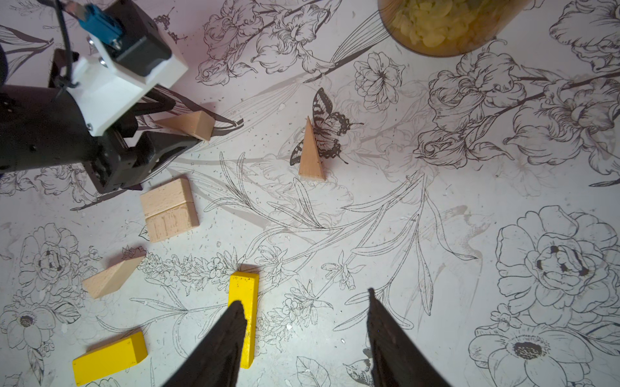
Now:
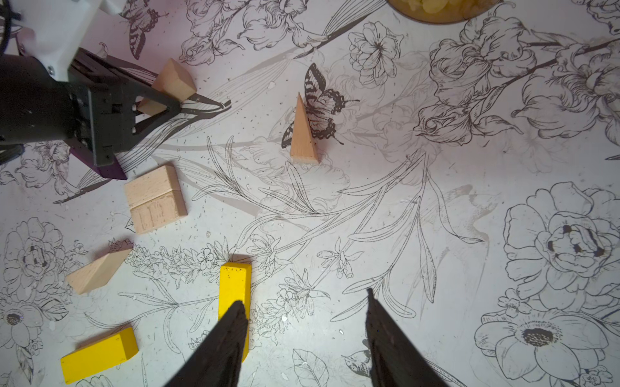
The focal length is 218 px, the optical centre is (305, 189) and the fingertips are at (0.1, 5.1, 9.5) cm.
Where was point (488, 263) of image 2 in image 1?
[481, 279]
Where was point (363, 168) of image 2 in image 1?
[366, 187]
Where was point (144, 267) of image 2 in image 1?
[155, 274]
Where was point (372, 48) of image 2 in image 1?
[376, 76]
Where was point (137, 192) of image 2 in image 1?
[153, 202]
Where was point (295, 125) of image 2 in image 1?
[304, 146]
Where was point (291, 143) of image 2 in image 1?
[299, 161]
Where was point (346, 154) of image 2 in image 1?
[350, 173]
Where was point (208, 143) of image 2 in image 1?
[220, 158]
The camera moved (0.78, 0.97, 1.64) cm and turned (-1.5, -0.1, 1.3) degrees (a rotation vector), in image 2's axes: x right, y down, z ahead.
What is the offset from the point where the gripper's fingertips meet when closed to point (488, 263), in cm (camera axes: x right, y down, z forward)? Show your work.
Match in image 1: (481, 279)
Lens distortion: small
With the camera's turn undone = (481, 279) rotated by (1.5, 0.1, -1.3) degrees = (482, 269)
Disparity in x = 482 − 488 = -6 px, too small to triangulate
Depth ≈ 20.3 cm
Right of the camera ≈ 17.1 cm
Down from the camera ≈ 6.5 cm
From the fingertips = (right, down, depth) − fingertips = (17.1, 6.5, 20.3) − (0.1, 5.1, 9.5) = (17.0, 1.4, 10.8) cm
Between the fingers? no
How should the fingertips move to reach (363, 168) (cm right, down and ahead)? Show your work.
Match in image 1: (366, 187)
Lens distortion: small, but non-square pixels can throw off triangulation
Depth ≈ 22.6 cm
Right of the camera ≈ 6.0 cm
Down from the camera ≈ -2.0 cm
From the fingertips = (right, down, depth) − fingertips = (6.0, -2.0, 22.6) − (0.1, 5.1, 9.5) = (5.9, -7.1, 13.1) cm
Between the fingers? no
